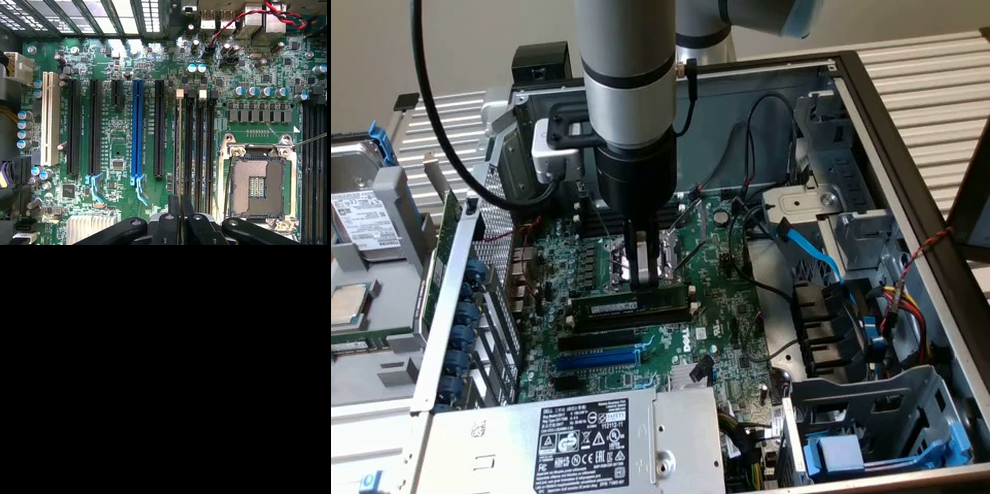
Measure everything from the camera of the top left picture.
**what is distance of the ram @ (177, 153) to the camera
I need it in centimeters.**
19.4 centimeters

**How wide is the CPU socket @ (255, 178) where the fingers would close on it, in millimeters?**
50 millimeters

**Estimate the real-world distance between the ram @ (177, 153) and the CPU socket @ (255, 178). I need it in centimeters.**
7.9 centimeters

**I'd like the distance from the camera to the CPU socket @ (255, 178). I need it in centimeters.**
19.3 centimeters

